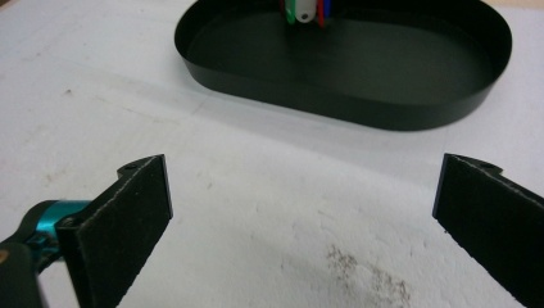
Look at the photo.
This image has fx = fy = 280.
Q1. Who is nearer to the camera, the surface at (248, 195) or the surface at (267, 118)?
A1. the surface at (248, 195)

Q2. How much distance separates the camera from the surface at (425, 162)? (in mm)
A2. 198 mm

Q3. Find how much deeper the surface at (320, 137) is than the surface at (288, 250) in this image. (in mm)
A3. 44 mm

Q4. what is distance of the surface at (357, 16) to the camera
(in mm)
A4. 295 mm

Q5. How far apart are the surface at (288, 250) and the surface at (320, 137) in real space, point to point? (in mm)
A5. 91 mm

